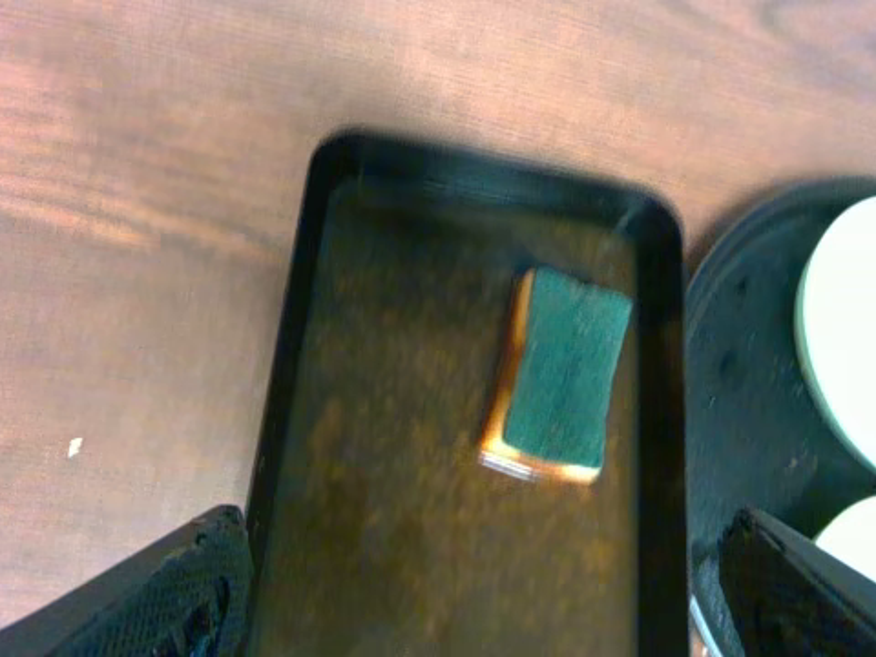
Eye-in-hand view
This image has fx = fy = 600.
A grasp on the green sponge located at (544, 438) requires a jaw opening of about fifty-one millimetres.
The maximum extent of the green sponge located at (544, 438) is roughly ninety-five millimetres.
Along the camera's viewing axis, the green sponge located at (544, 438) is two hundred sixty-six millimetres out.
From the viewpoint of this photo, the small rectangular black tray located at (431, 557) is two hundred sixty-five millimetres away.
